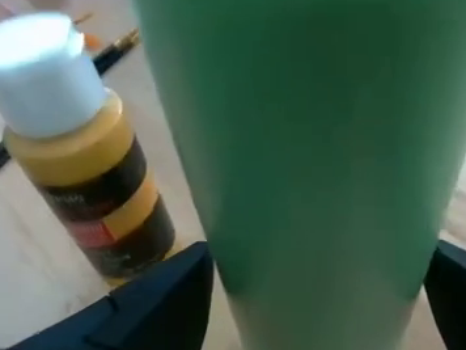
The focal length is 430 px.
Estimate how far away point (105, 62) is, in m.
0.283
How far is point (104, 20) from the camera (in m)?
0.329
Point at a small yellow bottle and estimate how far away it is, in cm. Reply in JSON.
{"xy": [73, 147], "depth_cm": 11.3}
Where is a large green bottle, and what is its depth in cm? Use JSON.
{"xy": [323, 54], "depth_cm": 4.3}
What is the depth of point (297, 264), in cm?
7.0
